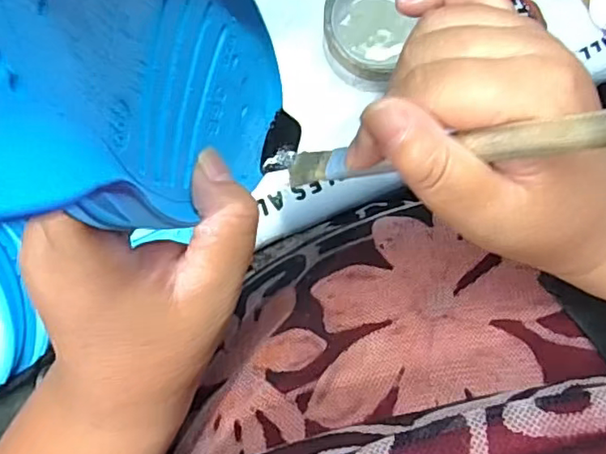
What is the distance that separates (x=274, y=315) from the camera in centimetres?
30.1

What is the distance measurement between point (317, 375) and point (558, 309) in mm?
108

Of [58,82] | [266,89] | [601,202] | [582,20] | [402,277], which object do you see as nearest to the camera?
[58,82]

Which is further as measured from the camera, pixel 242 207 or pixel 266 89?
pixel 266 89

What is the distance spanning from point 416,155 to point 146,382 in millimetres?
128

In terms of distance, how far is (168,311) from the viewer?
21.4 centimetres

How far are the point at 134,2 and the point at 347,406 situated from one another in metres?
0.175

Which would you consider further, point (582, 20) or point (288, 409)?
point (582, 20)

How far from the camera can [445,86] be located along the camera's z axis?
7.07 inches

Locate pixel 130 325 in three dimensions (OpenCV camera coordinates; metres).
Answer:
(-0.058, 0.033, 0.210)

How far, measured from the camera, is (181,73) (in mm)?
196

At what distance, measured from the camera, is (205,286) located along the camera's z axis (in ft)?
0.717

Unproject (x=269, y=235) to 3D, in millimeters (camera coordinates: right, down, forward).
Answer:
(-24, 5, 442)

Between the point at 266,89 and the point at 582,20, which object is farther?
the point at 582,20

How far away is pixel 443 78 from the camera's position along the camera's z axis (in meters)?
0.181

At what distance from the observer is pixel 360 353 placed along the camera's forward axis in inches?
10.15

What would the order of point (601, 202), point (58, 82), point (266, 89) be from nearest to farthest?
point (58, 82) → point (601, 202) → point (266, 89)

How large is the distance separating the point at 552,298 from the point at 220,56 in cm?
17.5

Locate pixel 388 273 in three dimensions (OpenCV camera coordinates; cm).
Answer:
(4.2, 2.2, 28.4)

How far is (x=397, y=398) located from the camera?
243 millimetres

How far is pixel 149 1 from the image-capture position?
0.163 m

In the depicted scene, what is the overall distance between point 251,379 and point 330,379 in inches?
1.68
